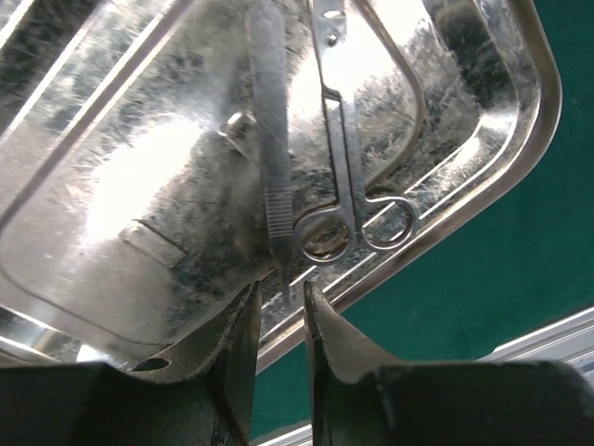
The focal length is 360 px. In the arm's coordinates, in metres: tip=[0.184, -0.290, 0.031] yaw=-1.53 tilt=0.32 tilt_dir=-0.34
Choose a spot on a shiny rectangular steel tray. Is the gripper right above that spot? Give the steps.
Shiny rectangular steel tray: pixel (133, 228)
Going straight down, the gripper lands at: (280, 265)
Error right in the picture ≈ -0.057 m
Error up in the picture ≈ 0.023 m
Picture right, in the arm's axes = (cos(yaw), sin(yaw)) = (cos(-1.53), sin(-1.53)) = (0.041, -0.999)
Picture up, in the arm's axes = (-sin(yaw), cos(yaw)) = (0.999, 0.041)
Move = error right × picture right + error up × picture up = -0.057 × (0.041, -0.999) + 0.023 × (0.999, 0.041) = (0.021, 0.058) m
Target = tip + move = (0.184, -0.290) + (0.021, 0.058) = (0.205, -0.232) m
Length of the move = √(0.021² + 0.058²) = 0.062 m
Lined up (within 0.02 m)? 0.062 ≥ 0.02, so no
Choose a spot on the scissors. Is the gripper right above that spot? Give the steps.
Scissors: pixel (329, 14)
Going straight down, the gripper lands at: (280, 265)
Error right in the picture ≈ 0.016 m
Error up in the picture ≈ 0.096 m
Picture right, in the arm's axes = (cos(yaw), sin(yaw)) = (cos(-1.53), sin(-1.53)) = (0.041, -0.999)
Picture up, in the arm's axes = (-sin(yaw), cos(yaw)) = (0.999, 0.041)
Move = error right × picture right + error up × picture up = 0.016 × (0.041, -0.999) + 0.096 × (0.999, 0.041) = (0.097, -0.012) m
Target = tip + move = (0.184, -0.290) + (0.097, -0.012) = (0.281, -0.302) m
Length of the move = √(0.097² + (-0.012)²) = 0.098 m
Lined up (within 0.02 m)? 0.098 ≥ 0.02, so no
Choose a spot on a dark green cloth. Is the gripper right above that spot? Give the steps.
Dark green cloth: pixel (514, 271)
Going straight down, the gripper lands at: (280, 265)
Error right in the picture ≈ 0.119 m
Error up in the picture ≈ -0.016 m
Picture right, in the arm's axes = (cos(yaw), sin(yaw)) = (cos(-1.53), sin(-1.53)) = (0.041, -0.999)
Picture up, in the arm's axes = (-sin(yaw), cos(yaw)) = (0.999, 0.041)
Move = error right × picture right + error up × picture up = 0.119 × (0.041, -0.999) + (-0.016) × (0.999, 0.041) = (-0.011, -0.120) m
Target = tip + move = (0.184, -0.290) + (-0.011, -0.120) = (0.173, -0.410) m
Length of the move = √((-0.011)² + (-0.120)²) = 0.121 m
Lined up (within 0.02 m)? 0.121 ≥ 0.02, so no
